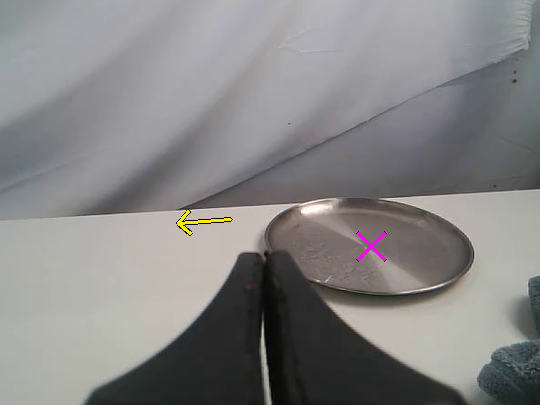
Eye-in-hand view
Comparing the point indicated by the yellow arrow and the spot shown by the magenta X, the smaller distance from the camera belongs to the spot shown by the magenta X.
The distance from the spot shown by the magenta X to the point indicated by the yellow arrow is two hundred twenty millimetres.
